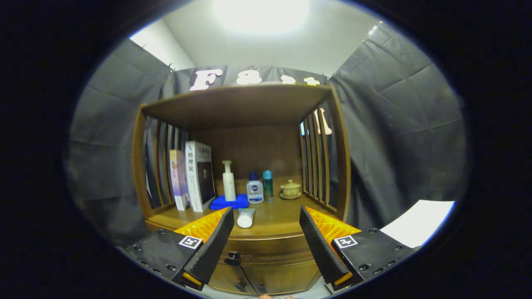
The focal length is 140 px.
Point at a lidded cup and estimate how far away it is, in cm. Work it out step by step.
Position in the image: (290, 189)
Endpoints: (280, 189), (301, 189)
Apparent span = 301 - 280 = 21 px
True span: about 8.1 cm
Distance = focal length * true span / apparent span = 140 * 8.1 / 21 = 54.0 cm
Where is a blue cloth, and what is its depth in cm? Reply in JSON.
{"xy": [223, 204], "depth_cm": 43.0}
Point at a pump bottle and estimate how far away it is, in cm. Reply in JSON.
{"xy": [228, 180], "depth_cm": 49.2}
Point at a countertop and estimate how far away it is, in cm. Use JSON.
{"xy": [279, 217], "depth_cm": 35.5}
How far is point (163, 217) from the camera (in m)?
0.28
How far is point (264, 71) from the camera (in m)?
1.19
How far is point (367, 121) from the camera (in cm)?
85.7
